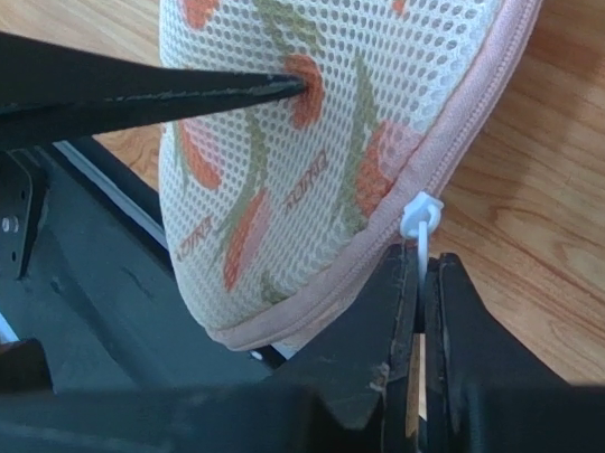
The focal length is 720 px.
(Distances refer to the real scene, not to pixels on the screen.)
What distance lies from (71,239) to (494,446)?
1.362 feet

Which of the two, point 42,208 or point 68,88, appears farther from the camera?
point 42,208

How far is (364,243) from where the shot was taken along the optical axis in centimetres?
15.6

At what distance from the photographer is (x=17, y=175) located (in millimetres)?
459

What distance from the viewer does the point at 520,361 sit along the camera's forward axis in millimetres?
83

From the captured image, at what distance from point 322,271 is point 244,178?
0.05m

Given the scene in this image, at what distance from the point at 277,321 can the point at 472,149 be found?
79mm

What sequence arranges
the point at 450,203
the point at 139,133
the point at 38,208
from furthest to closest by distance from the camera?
the point at 38,208 → the point at 139,133 → the point at 450,203

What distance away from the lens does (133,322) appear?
0.38 m

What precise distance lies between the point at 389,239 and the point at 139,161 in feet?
0.79

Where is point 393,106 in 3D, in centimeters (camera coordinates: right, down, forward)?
(2.0, -2.6, 15.4)

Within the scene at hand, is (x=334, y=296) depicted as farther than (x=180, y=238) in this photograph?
No

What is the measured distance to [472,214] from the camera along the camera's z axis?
0.706 feet

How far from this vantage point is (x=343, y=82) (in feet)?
0.55

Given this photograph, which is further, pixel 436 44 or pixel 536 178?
pixel 536 178

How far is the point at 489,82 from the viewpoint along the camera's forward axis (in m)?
0.14

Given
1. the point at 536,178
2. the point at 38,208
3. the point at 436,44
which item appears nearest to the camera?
the point at 436,44

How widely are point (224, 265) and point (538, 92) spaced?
0.10 metres

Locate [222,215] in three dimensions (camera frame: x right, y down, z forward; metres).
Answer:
(-0.021, -0.003, 0.211)

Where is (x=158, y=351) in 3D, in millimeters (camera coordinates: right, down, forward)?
(-65, 58, 357)

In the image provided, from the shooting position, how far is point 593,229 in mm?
184

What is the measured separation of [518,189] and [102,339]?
26.3 centimetres

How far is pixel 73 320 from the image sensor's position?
421mm
